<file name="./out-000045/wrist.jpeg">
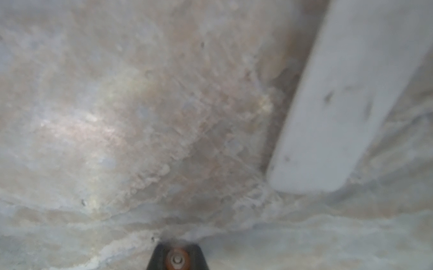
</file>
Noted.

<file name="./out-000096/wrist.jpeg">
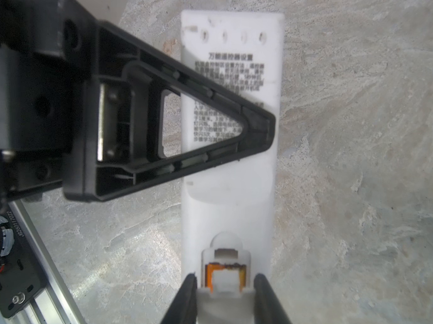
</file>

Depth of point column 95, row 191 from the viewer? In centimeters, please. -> 8.5 centimeters
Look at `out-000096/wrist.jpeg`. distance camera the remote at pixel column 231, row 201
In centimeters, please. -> 10.4 centimeters
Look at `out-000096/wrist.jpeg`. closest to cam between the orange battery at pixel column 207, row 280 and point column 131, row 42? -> Point column 131, row 42
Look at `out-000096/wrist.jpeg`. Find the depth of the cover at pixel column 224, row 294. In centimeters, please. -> 9.9 centimeters
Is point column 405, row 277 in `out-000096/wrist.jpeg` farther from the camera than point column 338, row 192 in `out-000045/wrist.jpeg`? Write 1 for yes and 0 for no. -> 1
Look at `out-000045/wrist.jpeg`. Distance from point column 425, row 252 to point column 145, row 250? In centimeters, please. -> 11.6 centimeters
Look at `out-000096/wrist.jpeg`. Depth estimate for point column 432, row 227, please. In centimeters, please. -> 23.0 centimeters
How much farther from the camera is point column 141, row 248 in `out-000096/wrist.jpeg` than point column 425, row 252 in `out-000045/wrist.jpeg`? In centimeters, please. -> 18.4 centimeters
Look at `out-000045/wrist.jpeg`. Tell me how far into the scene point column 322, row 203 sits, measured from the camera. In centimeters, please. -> 8.7 centimeters
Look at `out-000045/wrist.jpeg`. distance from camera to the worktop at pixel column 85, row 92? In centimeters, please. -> 5.7 centimeters
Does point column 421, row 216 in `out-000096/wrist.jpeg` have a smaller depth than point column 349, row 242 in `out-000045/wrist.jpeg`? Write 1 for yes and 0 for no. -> 0
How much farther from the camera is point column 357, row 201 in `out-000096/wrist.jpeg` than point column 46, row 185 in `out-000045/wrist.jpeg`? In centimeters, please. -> 17.9 centimeters
